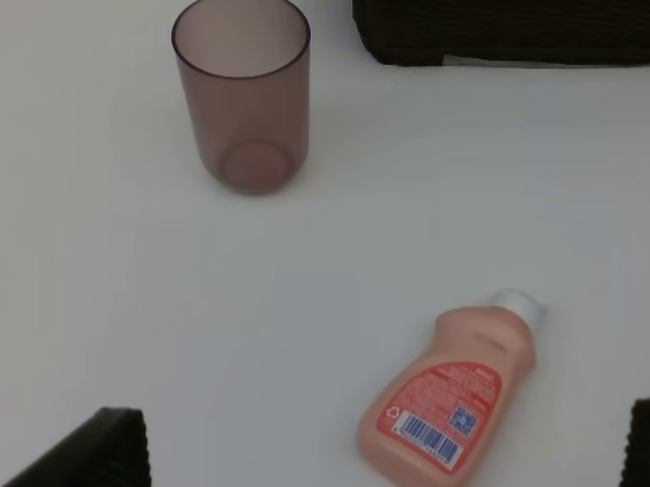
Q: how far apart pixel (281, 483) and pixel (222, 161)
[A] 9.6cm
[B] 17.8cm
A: B
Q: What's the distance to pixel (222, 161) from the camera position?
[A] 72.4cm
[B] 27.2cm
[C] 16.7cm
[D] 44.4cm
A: D
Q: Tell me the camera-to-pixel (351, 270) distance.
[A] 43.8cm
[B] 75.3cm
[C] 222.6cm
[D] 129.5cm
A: A
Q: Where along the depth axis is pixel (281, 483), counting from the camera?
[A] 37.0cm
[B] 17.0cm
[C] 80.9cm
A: A
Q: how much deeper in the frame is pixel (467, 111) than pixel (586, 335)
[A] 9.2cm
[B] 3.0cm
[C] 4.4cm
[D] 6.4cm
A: A
